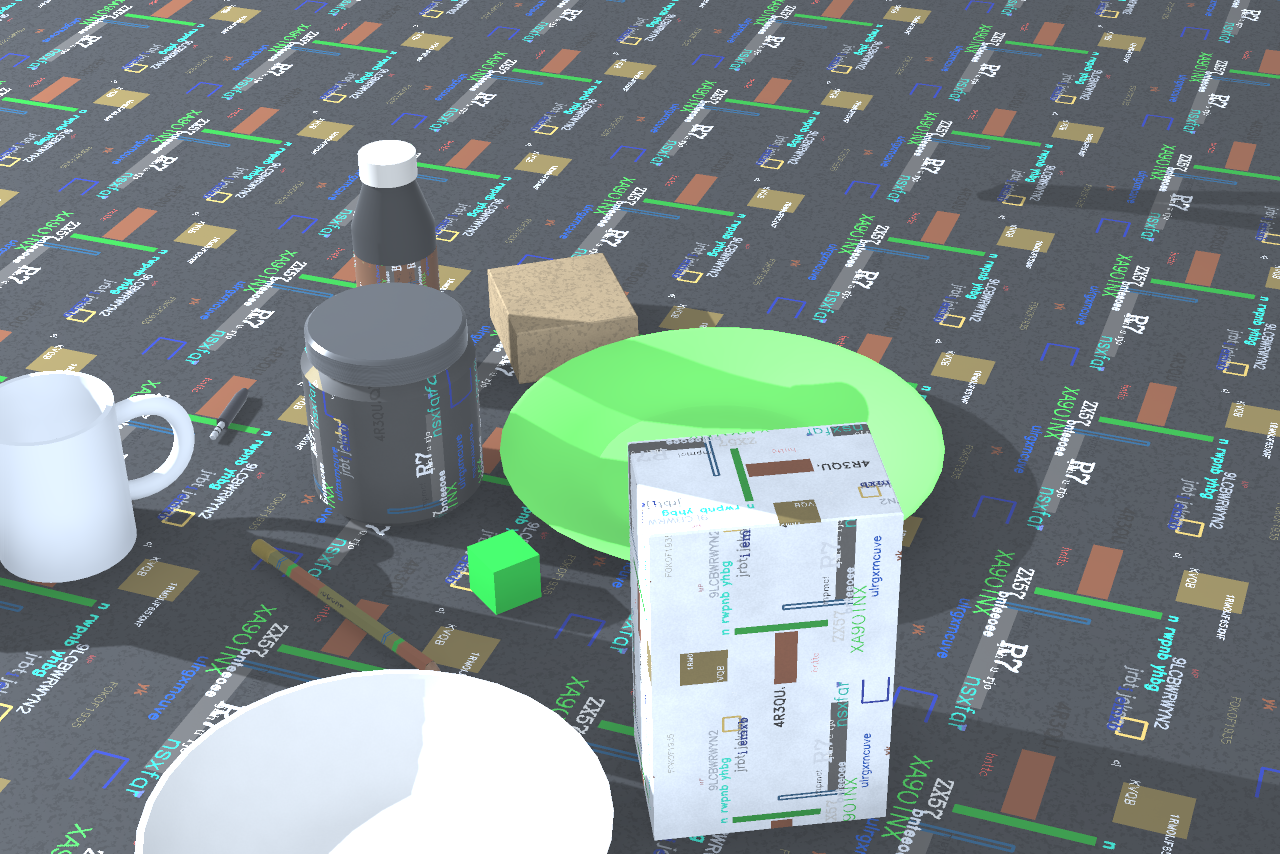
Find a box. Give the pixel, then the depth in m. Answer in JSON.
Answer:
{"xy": [763, 627], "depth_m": 0.849}

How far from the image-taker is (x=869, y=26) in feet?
5.284

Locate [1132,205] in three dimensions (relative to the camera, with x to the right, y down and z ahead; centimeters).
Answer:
(30.5, -13.7, 136.7)

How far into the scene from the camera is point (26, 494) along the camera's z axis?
3.379ft

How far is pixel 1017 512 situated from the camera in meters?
1.093

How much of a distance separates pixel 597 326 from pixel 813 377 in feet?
0.395

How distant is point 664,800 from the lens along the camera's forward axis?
0.891 meters

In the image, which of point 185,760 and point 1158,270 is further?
point 1158,270

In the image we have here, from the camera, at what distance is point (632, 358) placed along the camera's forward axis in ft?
3.890

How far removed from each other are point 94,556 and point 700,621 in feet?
1.169

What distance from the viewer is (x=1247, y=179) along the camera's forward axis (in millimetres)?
1394

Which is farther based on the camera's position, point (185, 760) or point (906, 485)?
point (906, 485)

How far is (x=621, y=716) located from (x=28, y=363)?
1.485 ft

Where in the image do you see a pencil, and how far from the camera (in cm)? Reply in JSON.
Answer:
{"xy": [343, 606], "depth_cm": 102.6}

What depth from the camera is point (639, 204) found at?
1379 mm

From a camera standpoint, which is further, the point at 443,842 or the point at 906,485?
the point at 906,485

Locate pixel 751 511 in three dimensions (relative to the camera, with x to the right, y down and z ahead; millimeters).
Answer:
(42, 32, 831)

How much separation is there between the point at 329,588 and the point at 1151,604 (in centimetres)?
38.5

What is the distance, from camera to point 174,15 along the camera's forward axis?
1.650m
